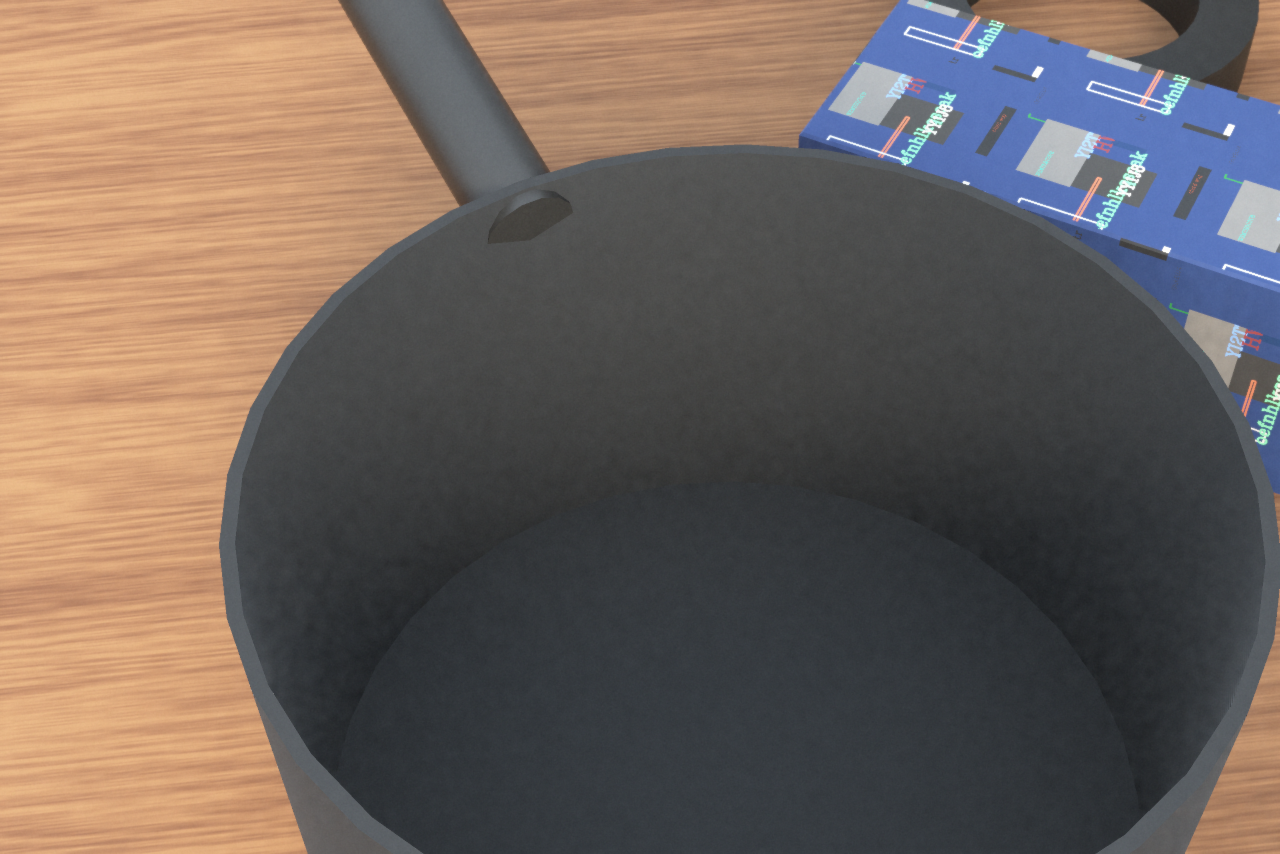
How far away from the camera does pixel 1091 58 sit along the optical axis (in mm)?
528

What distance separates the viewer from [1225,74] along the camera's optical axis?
0.602 metres

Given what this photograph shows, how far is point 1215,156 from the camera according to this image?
1.641ft

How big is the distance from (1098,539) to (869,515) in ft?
0.243

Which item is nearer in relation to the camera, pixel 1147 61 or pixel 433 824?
pixel 433 824

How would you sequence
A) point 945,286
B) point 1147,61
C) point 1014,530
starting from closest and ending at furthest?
point 945,286 → point 1014,530 → point 1147,61

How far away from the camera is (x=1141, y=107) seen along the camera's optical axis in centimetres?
51.4

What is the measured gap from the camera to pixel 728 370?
484 millimetres

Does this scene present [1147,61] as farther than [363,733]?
Yes

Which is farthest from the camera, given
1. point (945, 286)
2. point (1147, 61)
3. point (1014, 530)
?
point (1147, 61)

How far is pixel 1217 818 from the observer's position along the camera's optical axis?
17.69 inches

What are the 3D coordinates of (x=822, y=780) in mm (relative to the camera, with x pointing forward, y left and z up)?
(453, -43, -83)

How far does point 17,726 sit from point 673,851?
0.164m

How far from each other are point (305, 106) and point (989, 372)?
10.85 inches

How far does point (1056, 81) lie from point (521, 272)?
0.560 ft

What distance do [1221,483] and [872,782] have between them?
0.116 meters

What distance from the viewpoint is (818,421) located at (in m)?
0.493

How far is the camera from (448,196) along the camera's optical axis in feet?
1.964

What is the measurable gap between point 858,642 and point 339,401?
0.482 feet

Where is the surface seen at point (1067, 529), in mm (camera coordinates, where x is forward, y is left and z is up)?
(459, -102, -24)

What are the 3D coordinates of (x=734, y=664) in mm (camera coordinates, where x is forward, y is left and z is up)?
(475, -23, -59)

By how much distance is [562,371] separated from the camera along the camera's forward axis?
1.547 feet
